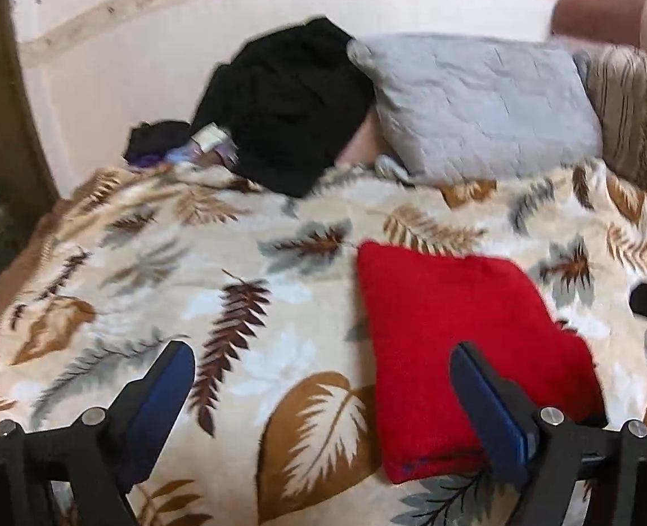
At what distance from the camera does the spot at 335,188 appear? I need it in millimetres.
Around 649 millimetres
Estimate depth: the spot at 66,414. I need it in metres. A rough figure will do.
Around 0.27 metres
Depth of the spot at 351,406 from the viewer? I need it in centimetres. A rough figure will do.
Around 29 centimetres
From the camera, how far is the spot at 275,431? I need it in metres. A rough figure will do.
Around 0.27 metres
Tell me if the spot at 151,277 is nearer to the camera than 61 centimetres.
Yes
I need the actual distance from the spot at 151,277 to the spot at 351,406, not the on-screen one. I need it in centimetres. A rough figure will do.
Around 34 centimetres
